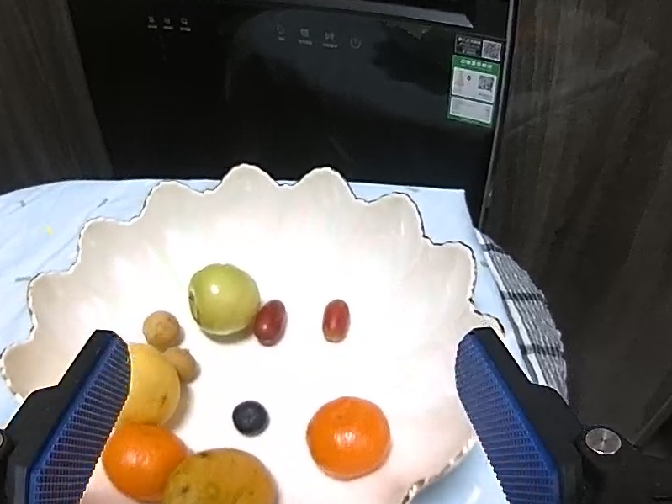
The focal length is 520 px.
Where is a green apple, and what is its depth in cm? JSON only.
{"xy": [224, 299], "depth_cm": 32.0}
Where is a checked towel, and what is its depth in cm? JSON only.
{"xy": [524, 313], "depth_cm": 34.1}
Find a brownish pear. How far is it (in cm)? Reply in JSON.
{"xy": [219, 501], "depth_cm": 20.0}
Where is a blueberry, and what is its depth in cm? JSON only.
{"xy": [250, 417], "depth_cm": 27.8}
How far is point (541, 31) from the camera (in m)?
0.383
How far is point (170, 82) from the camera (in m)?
0.647
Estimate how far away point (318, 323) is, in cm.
34.5
